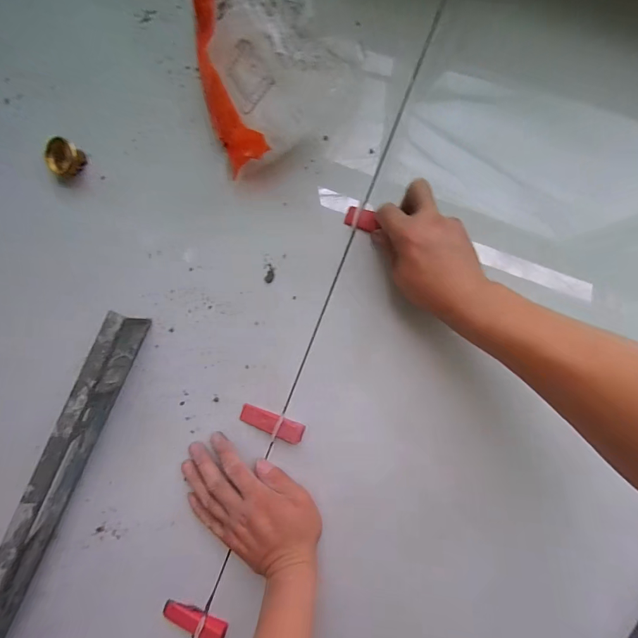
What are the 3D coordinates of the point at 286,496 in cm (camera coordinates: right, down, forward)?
(-3.4, 18.8, 37.8)

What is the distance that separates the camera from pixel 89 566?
43.1 centimetres

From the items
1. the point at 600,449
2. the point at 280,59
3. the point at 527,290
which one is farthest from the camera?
the point at 527,290

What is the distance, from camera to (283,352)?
0.41m

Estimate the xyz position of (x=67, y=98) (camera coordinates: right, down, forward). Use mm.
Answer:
(-314, -275, 446)

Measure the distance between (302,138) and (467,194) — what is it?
1053 millimetres

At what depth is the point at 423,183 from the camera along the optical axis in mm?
337

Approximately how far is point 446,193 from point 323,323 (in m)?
1.11

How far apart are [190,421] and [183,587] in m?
0.20

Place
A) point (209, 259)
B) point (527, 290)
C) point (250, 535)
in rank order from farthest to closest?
point (527, 290) → point (209, 259) → point (250, 535)

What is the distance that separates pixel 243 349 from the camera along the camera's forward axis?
16.28 inches

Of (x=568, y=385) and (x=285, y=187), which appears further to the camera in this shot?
(x=285, y=187)

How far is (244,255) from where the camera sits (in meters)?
0.41

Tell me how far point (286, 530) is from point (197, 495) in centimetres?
10.9

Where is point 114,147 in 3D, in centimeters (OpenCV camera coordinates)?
(-24.6, -20.6, 42.9)

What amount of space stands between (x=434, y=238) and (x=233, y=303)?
23.2cm

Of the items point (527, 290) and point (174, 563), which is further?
point (527, 290)

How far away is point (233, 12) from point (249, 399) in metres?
0.37

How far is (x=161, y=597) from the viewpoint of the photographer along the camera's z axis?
0.42m

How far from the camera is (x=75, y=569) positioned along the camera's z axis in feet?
1.41

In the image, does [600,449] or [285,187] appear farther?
[285,187]

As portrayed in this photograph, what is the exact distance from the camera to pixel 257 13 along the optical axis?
0.951 ft

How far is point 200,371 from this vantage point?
415 millimetres
